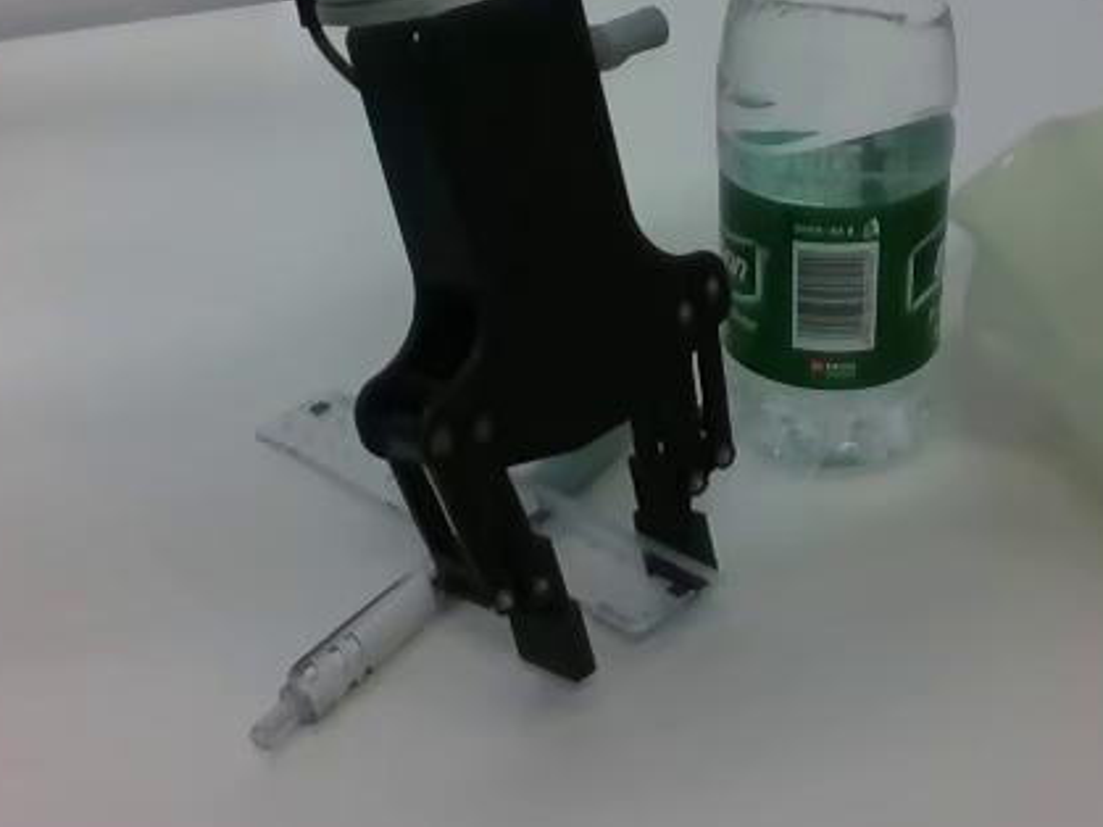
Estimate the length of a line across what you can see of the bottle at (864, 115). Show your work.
Real size ≈ 5.6 cm
Edges: (719, 115), (951, 115)
Size in the image = 951 − 719 = 232 px
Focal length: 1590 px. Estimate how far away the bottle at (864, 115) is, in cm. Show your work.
Depth = focal length × real size / size in the image = 1590 × 5.6 / 232 = 38.4 cm
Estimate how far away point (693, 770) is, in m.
0.339
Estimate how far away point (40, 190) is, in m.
0.608
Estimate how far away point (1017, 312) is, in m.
0.422
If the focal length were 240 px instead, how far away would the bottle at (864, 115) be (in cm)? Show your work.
Depth = focal length × real size / size in the image = 240 × 5.6 / 232 = 5.8 cm
